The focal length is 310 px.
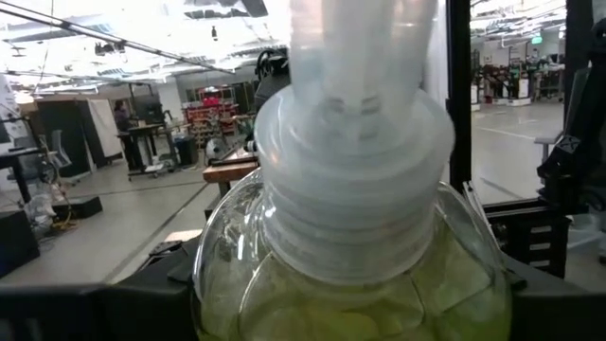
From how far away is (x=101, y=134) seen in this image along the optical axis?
5229mm

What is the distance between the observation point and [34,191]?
378.4 cm

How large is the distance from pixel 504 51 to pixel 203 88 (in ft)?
16.933

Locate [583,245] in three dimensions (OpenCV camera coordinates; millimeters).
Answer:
(1590, 415, 1728)

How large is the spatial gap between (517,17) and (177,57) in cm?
554.3

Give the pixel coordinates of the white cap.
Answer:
(350, 276)

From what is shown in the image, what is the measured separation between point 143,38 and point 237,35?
1.506 m

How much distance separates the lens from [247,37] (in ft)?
17.048

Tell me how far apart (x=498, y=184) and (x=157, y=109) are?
5.248 metres

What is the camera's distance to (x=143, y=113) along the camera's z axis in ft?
17.490

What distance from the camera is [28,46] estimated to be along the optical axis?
14.249ft

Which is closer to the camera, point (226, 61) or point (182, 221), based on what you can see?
point (182, 221)

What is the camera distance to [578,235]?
5.886ft

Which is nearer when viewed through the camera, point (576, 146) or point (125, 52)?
point (576, 146)

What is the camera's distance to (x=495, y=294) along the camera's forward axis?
5.9 cm

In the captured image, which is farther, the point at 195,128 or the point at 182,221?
the point at 195,128

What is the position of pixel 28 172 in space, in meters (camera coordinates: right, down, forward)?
(-3.446, 0.000, 3.784)

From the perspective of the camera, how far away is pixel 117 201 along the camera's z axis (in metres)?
4.464
